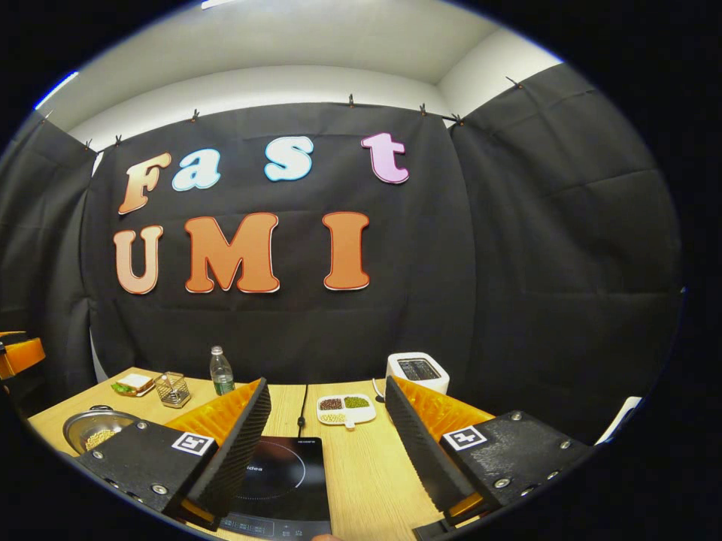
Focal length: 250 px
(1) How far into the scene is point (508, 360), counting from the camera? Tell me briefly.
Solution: The distance from the camera to point (508, 360) is 31.5 inches.
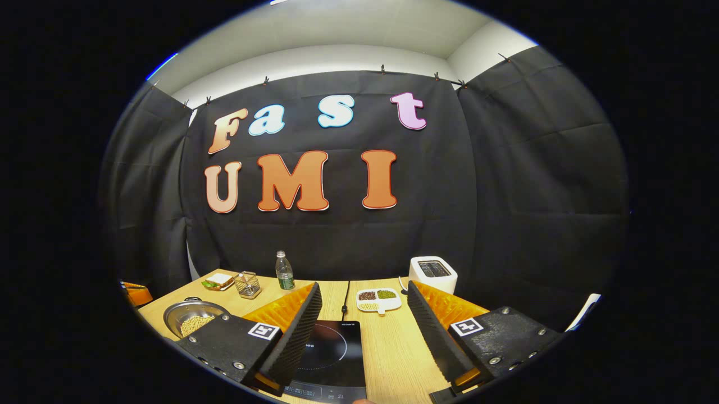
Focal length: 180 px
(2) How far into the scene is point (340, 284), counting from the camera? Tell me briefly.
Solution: The distance from the camera to point (340, 284) is 30.8 inches.
